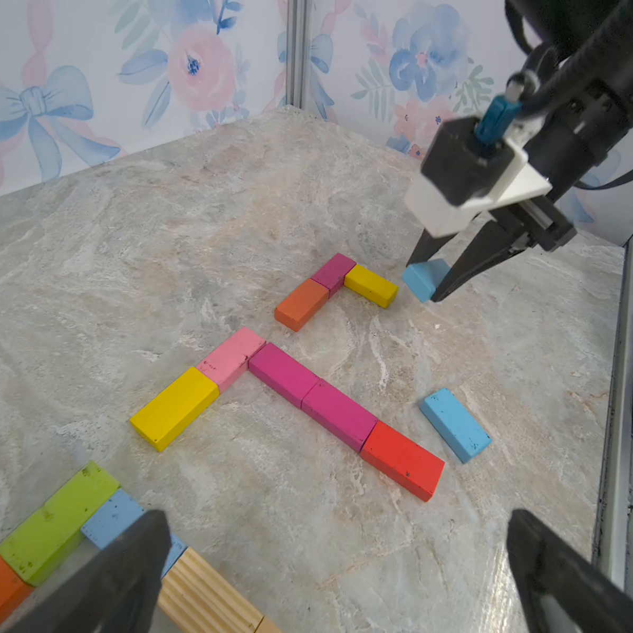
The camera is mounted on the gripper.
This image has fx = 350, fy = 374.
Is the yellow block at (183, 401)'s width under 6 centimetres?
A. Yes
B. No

A.

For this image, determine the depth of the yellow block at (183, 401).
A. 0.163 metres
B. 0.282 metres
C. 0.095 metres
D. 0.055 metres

B.

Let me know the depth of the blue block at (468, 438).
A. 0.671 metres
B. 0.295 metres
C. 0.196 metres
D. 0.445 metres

B.

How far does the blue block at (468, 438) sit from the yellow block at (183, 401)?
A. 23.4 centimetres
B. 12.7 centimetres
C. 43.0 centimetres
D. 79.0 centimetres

A.

